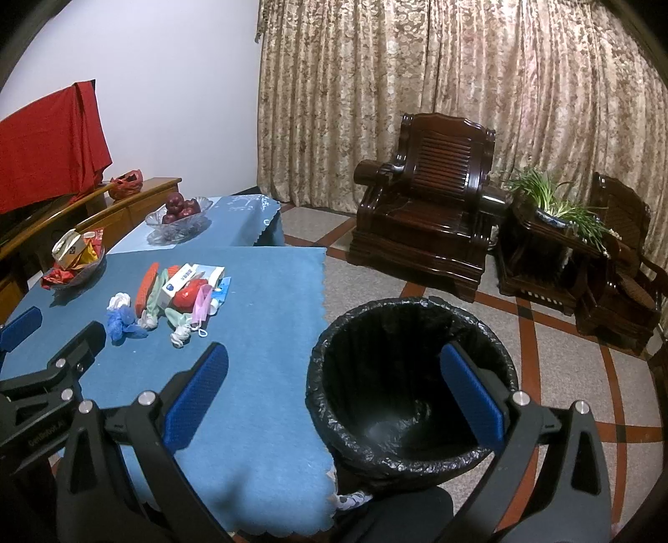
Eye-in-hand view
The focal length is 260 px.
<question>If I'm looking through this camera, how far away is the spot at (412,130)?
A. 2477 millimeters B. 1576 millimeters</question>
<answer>B.</answer>
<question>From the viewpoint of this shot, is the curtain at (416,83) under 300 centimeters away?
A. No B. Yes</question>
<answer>B.</answer>
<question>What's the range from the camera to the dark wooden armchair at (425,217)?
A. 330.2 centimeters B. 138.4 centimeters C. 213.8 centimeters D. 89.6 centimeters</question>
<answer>B.</answer>
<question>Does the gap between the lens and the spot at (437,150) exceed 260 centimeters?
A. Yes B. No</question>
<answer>B.</answer>
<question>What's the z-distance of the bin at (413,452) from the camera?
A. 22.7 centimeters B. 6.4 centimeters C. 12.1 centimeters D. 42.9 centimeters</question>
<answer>D.</answer>
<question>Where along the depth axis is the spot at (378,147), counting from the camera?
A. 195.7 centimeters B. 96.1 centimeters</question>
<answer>A.</answer>
